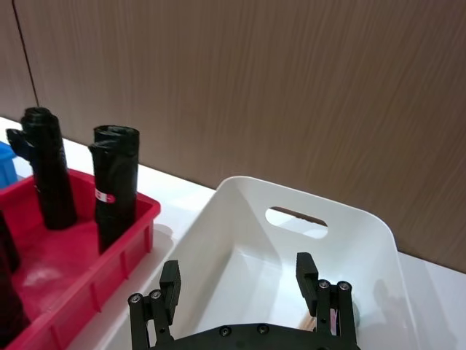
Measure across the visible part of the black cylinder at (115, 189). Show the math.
True span ≈ 4.2 cm
Edges: (96, 189), (136, 189)
Span in pixels = 136 - 96 = 40 px
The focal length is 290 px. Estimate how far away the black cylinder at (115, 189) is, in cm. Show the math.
Distance = focal length * true span / span in pixels = 290 * 4.2 / 40 = 30.4 cm
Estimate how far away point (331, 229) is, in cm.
34.0
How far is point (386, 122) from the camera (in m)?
0.363
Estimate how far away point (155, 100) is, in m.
0.479
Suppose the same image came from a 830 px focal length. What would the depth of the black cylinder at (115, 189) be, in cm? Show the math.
Distance = focal length * true span / span in pixels = 830 * 4.2 / 40 = 87.2 cm
